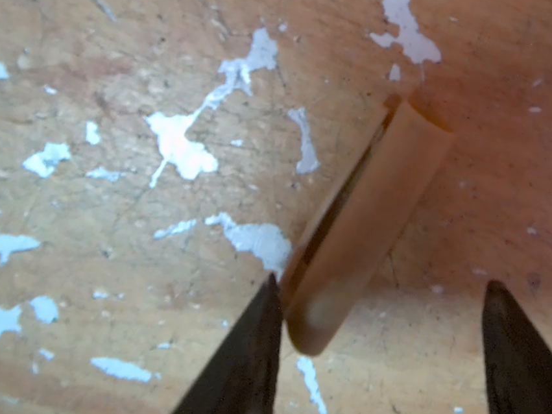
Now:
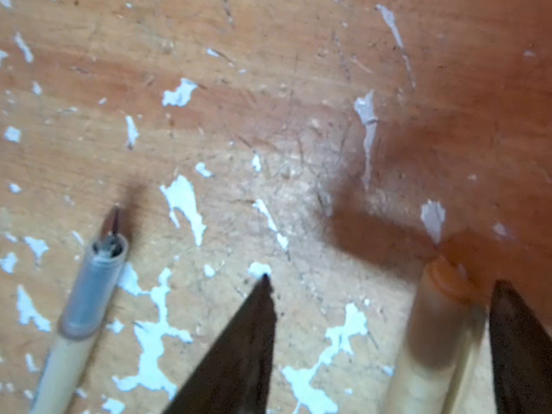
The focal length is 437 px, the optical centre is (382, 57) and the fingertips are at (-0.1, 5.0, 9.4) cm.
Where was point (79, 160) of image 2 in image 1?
out of view
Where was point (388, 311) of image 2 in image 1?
[308, 40]
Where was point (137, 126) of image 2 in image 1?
out of view
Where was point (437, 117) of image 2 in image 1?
out of view
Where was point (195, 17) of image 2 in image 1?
out of view
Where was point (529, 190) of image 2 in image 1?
out of view
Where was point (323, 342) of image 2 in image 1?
[214, 79]
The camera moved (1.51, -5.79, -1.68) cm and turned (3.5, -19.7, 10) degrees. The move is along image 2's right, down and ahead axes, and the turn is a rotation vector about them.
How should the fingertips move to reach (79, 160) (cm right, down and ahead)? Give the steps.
In image 1: out of view, so can't triangulate
Depth: about 13.0 cm
Right of the camera: about -9.0 cm
Down from the camera: about 2.9 cm
From the fingertips = (right, down, depth) - fingertips = (-9.0, 2.9, 13.0) - (-0.1, 5.0, 9.4) = (-8.9, -2.1, 3.6) cm
Between the fingers? no
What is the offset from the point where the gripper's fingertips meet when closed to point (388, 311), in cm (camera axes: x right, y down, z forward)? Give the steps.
In image 1: (308, 40)
Lens distortion: small
Without the rotation = (308, 40) rotated by (-3.5, 19.7, -10) degrees = (460, 67)
Shift in y = 67 - 311 = -244 px
Pixels from centre = 67 - 57 = 10 px
Depth = (focal length * move down - pixels from centre * move ahead) / shift = (437 * (-5.79) - 10 * (-1.68)) / (-244) = (-2530.23 - (-16.8)) / (-244) = -2513.43 / (-244) = 10.3 cm
Right of the camera: about 0.1 cm
Down from the camera: about 5.6 cm
From the fingertips = (right, down, depth) - fingertips = (0.1, 5.6, 10.3) - (-0.1, 5.0, 9.4) = (0.2, 0.6, 0.9) cm
Between the fingers? maybe
